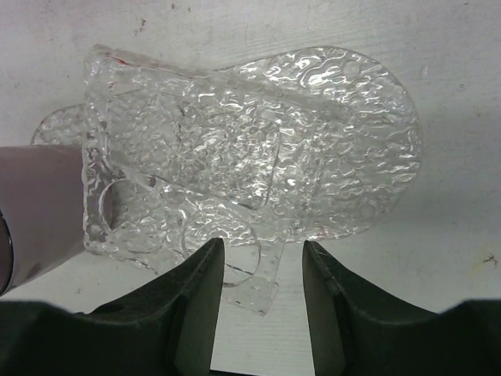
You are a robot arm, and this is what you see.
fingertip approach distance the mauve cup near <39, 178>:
5.8 cm.
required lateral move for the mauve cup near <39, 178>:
Left.
